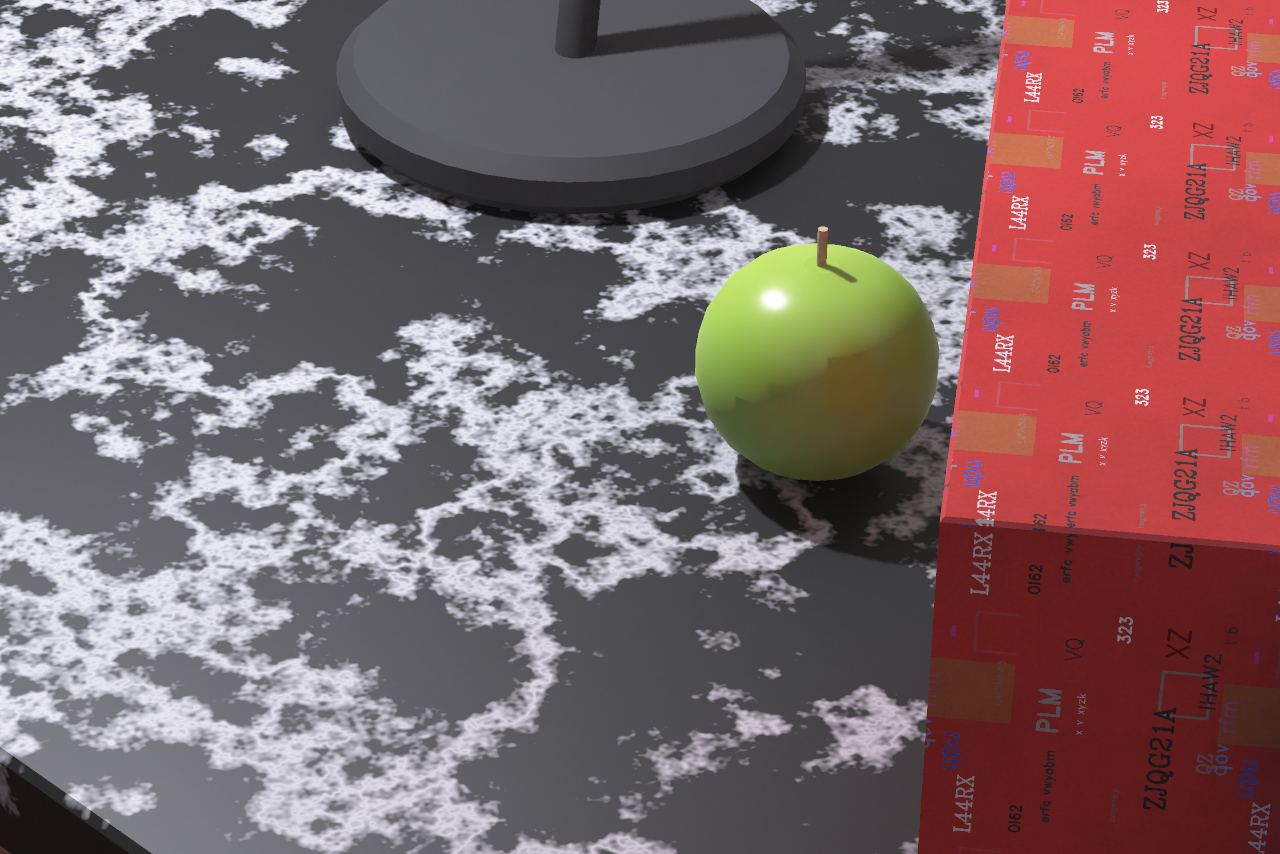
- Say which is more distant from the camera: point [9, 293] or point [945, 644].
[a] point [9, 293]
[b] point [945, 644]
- a
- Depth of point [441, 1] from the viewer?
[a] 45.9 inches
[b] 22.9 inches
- a
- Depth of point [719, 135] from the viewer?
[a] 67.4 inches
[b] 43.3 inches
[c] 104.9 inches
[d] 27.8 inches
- b
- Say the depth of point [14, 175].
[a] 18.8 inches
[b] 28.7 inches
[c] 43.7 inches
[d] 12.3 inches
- c
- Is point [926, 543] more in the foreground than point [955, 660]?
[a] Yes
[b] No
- b
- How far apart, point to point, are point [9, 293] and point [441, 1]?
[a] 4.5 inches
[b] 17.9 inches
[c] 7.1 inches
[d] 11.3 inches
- c
